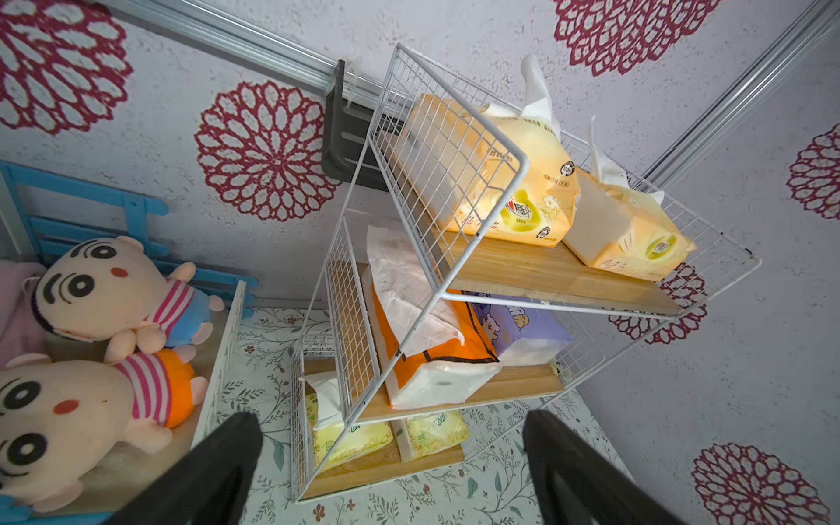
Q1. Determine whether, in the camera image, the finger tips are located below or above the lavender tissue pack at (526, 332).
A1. below

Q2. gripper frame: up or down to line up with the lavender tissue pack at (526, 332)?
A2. down

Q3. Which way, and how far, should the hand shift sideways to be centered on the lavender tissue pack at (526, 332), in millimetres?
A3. right: 146

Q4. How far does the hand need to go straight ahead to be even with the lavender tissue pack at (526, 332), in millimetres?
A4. 203

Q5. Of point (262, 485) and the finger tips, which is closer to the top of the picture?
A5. the finger tips

